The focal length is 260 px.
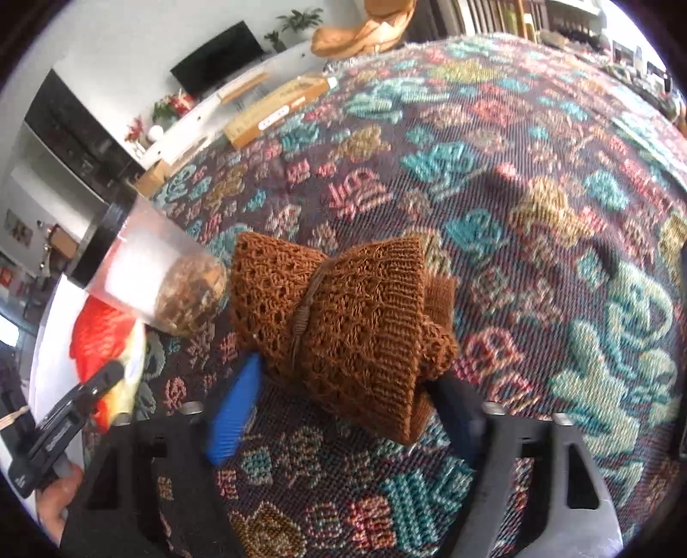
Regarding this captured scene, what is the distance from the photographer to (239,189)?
27.0 centimetres

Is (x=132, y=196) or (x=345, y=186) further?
(x=345, y=186)

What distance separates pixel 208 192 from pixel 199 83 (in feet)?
8.67

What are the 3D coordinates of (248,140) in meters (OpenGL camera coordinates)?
(-0.138, 0.217, -0.342)

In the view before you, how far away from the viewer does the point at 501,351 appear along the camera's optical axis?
4.18 inches

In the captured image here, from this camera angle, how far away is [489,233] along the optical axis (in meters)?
0.14

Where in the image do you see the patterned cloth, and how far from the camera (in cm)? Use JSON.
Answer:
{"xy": [537, 206], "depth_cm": 12.6}

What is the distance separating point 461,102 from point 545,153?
0.373 feet

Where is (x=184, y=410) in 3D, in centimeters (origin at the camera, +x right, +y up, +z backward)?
(-4.9, -4.0, -6.7)

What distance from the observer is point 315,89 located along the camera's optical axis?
0.33 meters

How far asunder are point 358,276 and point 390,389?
1.63 inches

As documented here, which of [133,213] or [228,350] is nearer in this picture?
[133,213]

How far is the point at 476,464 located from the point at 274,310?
0.292ft

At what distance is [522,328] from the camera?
0.11 metres

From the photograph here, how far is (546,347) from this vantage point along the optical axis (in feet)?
0.32

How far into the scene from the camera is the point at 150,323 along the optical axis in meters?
0.17

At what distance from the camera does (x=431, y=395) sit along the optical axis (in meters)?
0.08

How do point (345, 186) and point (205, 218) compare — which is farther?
point (205, 218)
